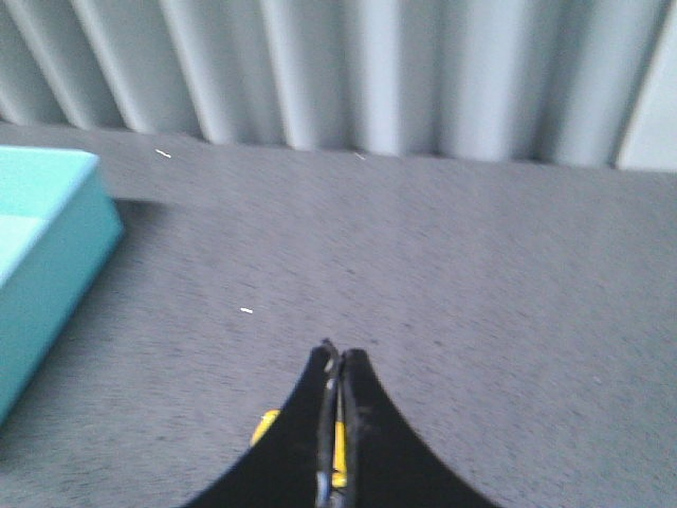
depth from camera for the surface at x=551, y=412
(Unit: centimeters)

around 42.8 cm

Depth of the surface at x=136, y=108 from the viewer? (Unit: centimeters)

around 72.0 cm

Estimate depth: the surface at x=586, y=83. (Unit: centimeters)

around 59.0 cm

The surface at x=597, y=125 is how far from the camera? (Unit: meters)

around 0.613 m

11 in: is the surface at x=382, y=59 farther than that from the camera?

yes

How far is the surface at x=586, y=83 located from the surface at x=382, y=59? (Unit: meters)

around 0.232 m

